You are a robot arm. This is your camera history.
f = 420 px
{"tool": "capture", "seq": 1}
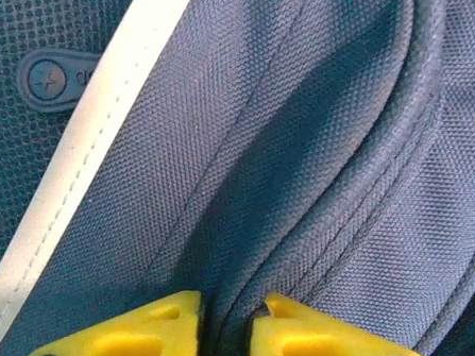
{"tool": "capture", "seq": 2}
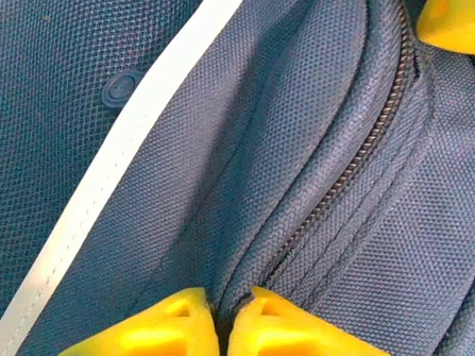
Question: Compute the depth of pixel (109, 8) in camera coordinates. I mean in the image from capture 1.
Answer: 8.4 centimetres

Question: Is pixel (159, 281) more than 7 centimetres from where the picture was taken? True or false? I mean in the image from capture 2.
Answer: True

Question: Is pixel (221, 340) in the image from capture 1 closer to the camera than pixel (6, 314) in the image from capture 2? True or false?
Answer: True

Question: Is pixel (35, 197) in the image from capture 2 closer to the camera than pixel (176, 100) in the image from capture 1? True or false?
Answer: False

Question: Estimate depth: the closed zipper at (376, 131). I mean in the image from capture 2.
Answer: 8.9 centimetres

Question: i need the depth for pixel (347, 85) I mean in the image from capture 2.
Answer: 8.6 centimetres

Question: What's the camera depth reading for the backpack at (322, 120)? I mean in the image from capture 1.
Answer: 8.3 centimetres

